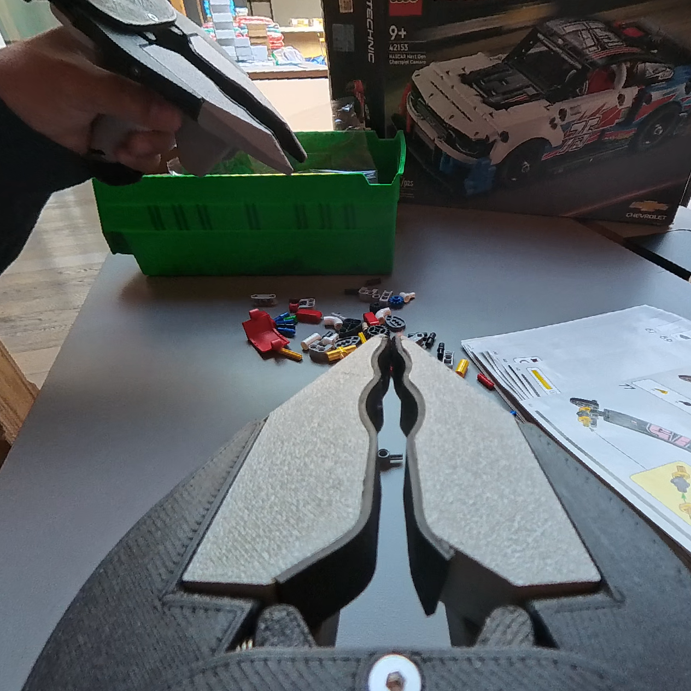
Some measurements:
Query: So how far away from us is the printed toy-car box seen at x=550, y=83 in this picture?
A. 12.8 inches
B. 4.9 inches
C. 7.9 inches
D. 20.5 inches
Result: D
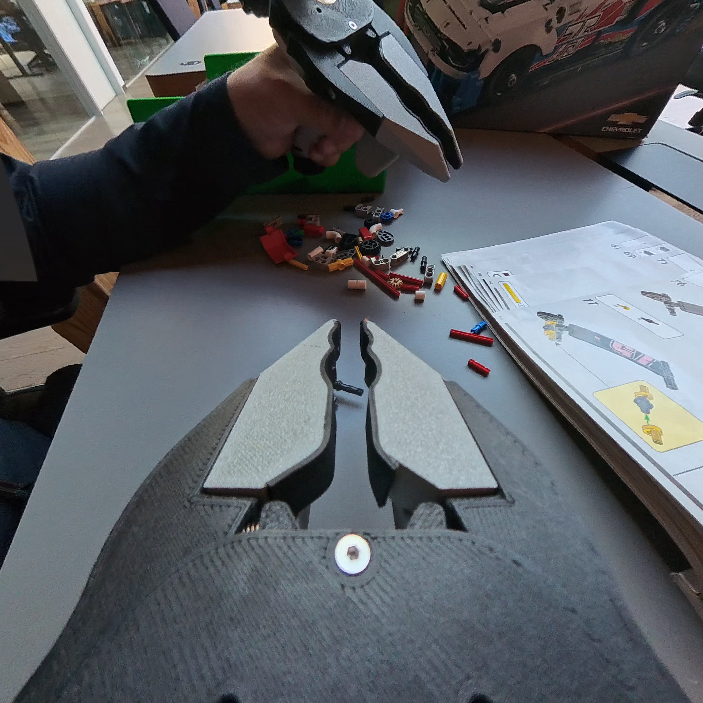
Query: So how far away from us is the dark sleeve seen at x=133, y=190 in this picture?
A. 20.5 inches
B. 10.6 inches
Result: B
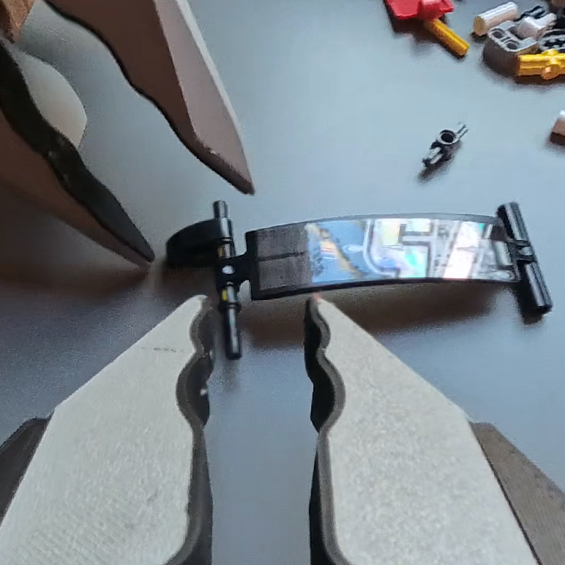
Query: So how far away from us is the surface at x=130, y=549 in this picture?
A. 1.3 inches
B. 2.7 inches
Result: B
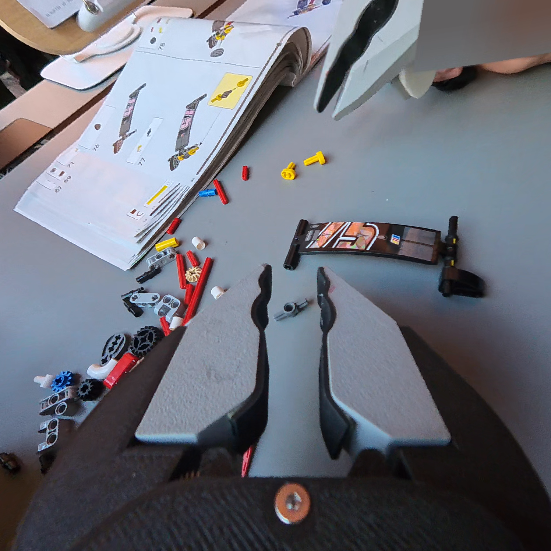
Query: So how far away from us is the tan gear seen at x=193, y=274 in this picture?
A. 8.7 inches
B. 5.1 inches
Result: A
